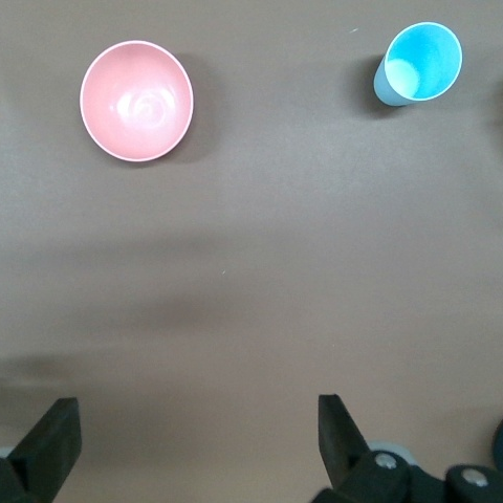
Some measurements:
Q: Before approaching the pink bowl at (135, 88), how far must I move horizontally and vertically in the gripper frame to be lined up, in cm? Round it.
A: left by 10 cm; up by 22 cm
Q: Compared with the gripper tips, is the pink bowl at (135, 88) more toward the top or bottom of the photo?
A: top
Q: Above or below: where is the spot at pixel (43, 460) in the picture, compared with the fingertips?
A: below
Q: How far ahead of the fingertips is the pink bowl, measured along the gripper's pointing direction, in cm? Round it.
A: 36 cm
